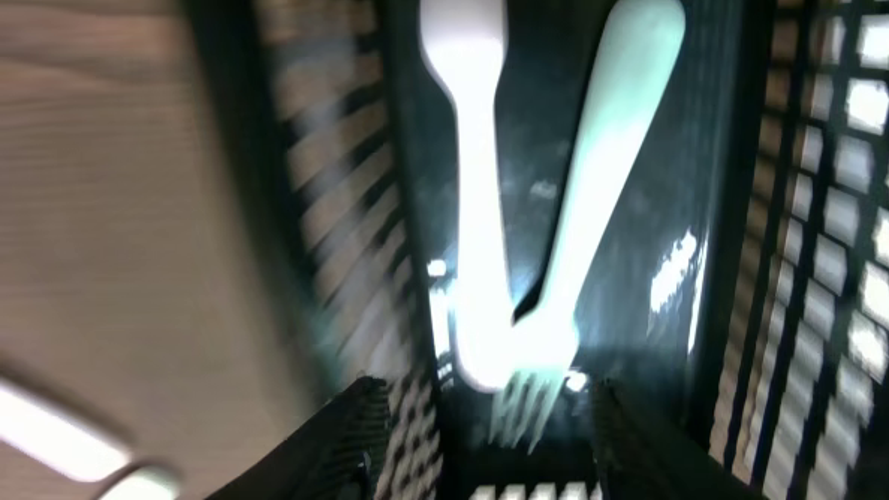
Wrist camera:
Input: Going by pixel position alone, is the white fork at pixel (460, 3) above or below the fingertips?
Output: Above
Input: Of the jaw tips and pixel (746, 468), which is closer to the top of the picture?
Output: The jaw tips
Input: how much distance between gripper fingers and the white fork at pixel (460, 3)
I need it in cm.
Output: Roughly 10.6 cm
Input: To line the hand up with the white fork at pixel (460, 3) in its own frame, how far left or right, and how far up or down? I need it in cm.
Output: Left 0.6 cm, then up 7.0 cm
